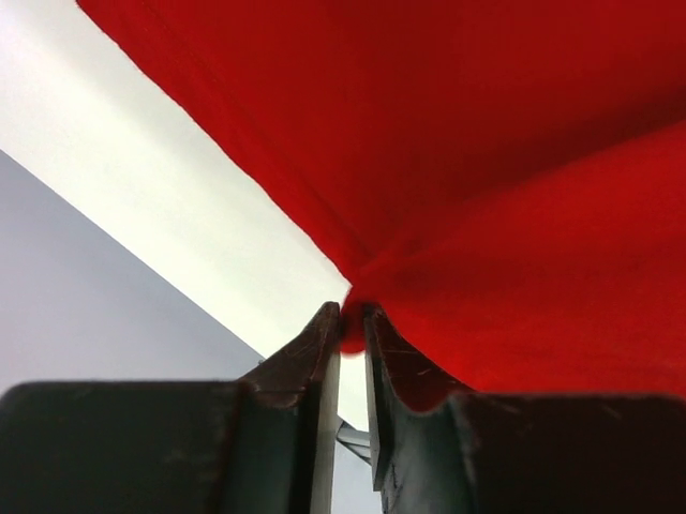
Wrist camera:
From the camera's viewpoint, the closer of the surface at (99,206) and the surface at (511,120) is the surface at (511,120).
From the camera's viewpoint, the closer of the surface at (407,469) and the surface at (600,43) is the surface at (407,469).
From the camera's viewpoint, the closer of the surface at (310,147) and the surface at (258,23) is the surface at (258,23).
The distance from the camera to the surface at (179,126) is 16 centimeters.
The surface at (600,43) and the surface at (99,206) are 27 centimeters apart.
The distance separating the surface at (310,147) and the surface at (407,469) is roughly 11 centimeters.
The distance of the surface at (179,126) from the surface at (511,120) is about 12 centimeters.
